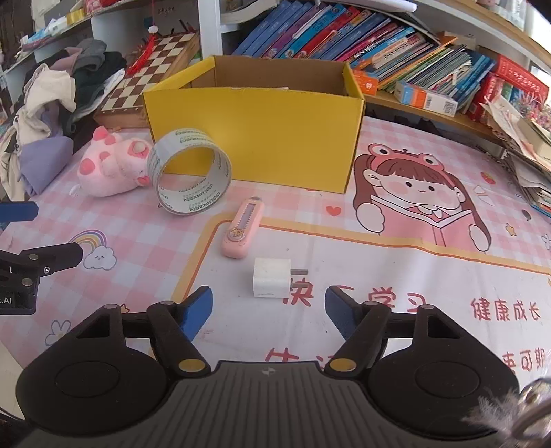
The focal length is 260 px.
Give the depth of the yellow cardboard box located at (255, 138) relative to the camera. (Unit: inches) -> Roughly 10.3 inches
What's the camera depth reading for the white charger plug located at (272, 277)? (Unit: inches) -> Roughly 7.5 inches
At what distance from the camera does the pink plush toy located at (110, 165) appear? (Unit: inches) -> Roughly 10.0 inches
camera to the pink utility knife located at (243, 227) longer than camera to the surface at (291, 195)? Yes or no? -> No
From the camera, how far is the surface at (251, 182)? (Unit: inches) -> Roughly 12.1 inches
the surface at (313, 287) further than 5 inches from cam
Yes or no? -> Yes
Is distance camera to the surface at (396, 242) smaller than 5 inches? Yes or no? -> No
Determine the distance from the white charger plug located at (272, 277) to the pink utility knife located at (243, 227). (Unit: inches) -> Roughly 2.6 inches
